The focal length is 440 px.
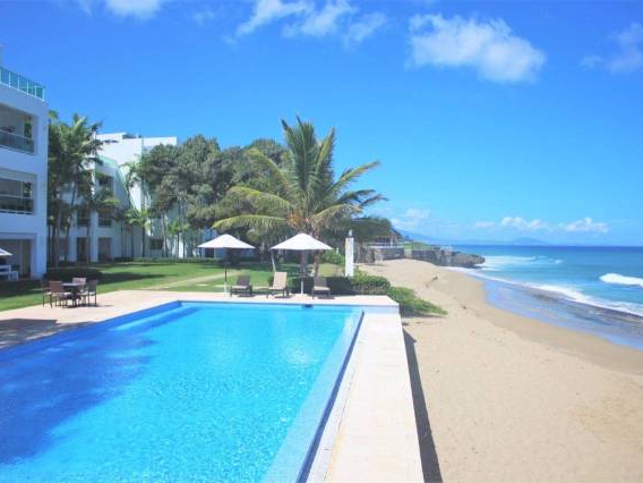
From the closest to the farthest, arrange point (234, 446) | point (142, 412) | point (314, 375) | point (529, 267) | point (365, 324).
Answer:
point (234, 446)
point (142, 412)
point (314, 375)
point (365, 324)
point (529, 267)

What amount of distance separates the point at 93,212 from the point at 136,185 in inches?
300

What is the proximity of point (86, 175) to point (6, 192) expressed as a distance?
591 centimetres

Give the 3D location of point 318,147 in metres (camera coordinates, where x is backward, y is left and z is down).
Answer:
(-16.94, 0.10, -3.57)

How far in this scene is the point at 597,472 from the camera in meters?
5.21

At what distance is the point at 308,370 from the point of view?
7910 millimetres

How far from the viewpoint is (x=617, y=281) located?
40157 mm

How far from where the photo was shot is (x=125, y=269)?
96.9 feet

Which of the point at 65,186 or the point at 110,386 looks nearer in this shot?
the point at 110,386

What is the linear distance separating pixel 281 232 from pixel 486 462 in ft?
42.9

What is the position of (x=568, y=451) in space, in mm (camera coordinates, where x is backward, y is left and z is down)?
(-5654, -3194, 2710)

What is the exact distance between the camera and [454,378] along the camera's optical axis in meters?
8.28

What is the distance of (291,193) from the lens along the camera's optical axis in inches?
661

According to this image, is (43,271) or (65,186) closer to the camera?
(43,271)

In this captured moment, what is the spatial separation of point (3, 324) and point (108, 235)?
3044cm

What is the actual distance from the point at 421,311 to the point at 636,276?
44.2m

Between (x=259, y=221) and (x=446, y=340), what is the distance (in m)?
8.24

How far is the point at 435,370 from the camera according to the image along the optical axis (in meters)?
8.72

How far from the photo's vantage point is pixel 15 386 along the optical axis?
714cm

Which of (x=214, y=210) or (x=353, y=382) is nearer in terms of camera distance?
(x=353, y=382)

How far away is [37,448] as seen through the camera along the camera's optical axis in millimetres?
5116

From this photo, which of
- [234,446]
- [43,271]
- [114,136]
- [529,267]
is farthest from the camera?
[529,267]

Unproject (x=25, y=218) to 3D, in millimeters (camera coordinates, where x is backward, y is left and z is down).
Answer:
(-20698, 13583, -1068)
